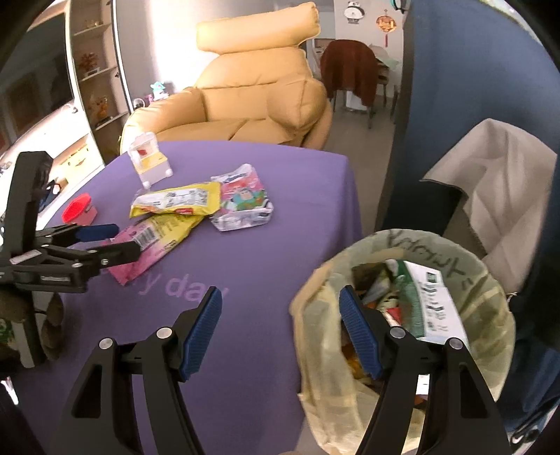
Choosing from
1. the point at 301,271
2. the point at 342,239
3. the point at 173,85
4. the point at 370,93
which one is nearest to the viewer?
the point at 301,271

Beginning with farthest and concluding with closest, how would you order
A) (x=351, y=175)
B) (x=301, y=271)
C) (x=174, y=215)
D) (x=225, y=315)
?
(x=351, y=175), (x=174, y=215), (x=301, y=271), (x=225, y=315)

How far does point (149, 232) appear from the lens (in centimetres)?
19.5

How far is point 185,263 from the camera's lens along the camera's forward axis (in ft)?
0.651

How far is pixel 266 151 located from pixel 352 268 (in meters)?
0.250

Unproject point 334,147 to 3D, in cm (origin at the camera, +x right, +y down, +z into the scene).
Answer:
(43.9, -71.2, 160.3)

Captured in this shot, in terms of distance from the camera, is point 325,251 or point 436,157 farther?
point 436,157

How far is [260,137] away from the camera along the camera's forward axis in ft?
1.569

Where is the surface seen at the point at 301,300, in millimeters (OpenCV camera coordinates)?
(16, 49, 158)

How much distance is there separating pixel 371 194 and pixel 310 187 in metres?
1.053

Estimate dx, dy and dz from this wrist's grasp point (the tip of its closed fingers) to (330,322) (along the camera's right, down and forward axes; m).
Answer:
(0.034, 0.024, 0.009)

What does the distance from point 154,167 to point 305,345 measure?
1.059ft

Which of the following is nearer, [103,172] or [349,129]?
[103,172]

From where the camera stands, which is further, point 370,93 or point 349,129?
point 349,129

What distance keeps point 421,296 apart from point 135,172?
0.482 m

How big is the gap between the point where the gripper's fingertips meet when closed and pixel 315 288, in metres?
0.042

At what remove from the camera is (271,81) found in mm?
763

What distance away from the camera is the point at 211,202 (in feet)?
0.743

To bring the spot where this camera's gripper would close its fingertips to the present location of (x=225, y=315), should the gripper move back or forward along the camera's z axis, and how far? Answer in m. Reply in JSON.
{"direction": "forward", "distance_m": 0.034}

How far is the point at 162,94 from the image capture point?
64.53 inches

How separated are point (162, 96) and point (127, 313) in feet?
7.772

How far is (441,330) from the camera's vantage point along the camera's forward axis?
13.3cm

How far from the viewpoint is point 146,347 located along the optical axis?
6.1cm

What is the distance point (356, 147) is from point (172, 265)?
1764mm

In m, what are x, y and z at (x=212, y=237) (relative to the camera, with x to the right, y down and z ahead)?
(-0.071, 0.002, 0.220)

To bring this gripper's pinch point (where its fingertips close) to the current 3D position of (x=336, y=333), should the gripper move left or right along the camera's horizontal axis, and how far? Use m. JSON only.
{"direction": "right", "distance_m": 0.038}

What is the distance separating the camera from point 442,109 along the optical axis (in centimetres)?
27.2
